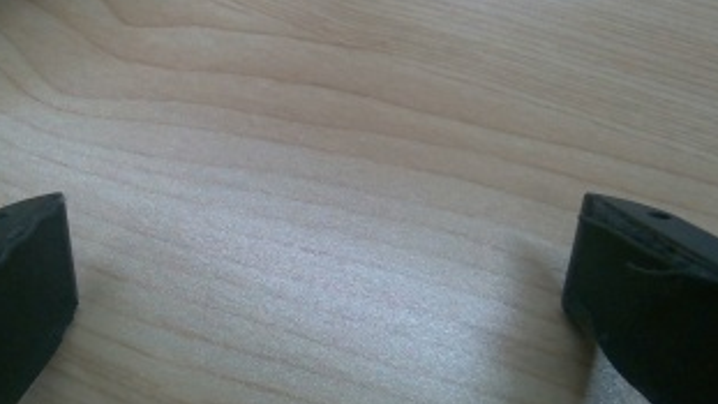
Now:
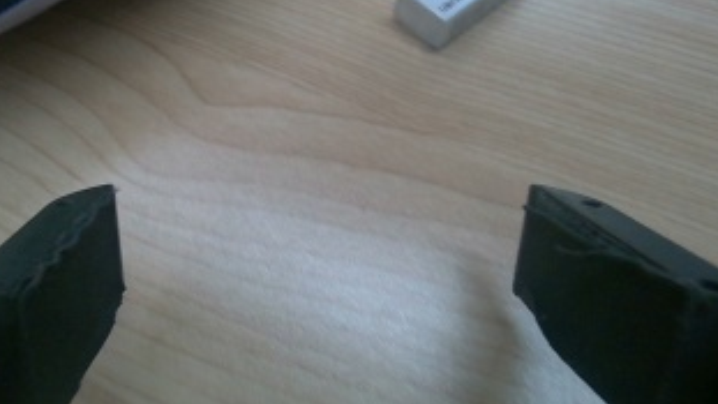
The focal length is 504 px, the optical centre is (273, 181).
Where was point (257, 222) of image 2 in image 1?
[179, 139]
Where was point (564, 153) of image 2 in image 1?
[494, 64]
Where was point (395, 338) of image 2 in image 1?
[324, 246]
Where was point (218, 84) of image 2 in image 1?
[139, 5]
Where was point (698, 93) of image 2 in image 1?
[622, 6]
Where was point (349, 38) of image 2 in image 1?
out of view
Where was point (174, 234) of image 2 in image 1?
[90, 153]
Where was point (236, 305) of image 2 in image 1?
[156, 221]
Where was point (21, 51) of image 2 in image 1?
out of view
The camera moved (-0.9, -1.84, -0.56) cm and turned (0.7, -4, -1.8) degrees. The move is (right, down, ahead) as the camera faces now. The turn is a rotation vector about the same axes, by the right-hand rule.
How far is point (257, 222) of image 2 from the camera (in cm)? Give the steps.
Match in image 1: (179, 139)
Lens distortion: small
Without the rotation = (179, 139) rotated by (-0.7, 4, 1.8) degrees = (216, 143)
Shift in y = 143 - 222 = -79 px
Pixels from centre = 143 - 181 = -38 px
Depth = (focal length * move down - pixels from centre * move ahead) / shift = (504 * (-1.84) - (-38) * (-0.56)) / (-79) = (-927.36 - 21.28) / (-79) = -948.64 / (-79) = 12.0 cm
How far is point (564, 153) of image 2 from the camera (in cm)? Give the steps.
Match in image 1: (494, 64)
Lens distortion: small
Without the rotation = (494, 64) rotated by (-0.7, 4, 1.8) degrees = (540, 74)
Shift in y = 74 - 153 = -79 px
Pixels from centre = 74 - 181 = -107 px
Depth = (focal length * move down - pixels from centre * move ahead) / shift = (504 * (-1.84) - (-107) * (-0.56)) / (-79) = (-927.36 - 59.92) / (-79) = -987.28 / (-79) = 12.5 cm
